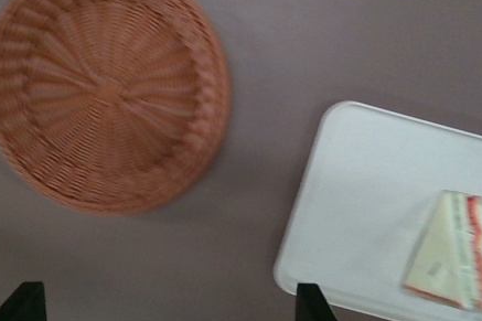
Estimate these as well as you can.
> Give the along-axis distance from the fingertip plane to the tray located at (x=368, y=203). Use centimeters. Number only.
37.4
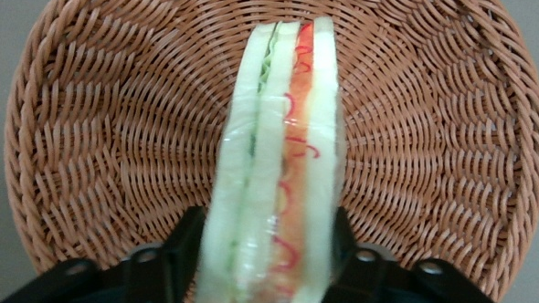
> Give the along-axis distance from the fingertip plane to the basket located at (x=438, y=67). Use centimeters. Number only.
6.8
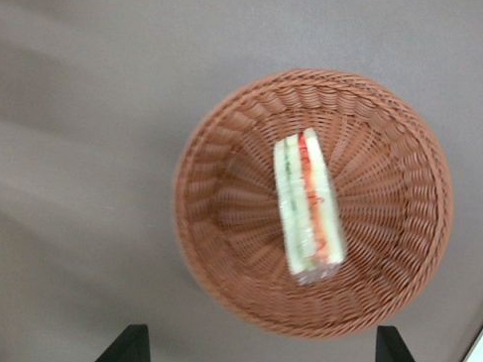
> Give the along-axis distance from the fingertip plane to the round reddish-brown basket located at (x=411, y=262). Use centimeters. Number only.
25.6
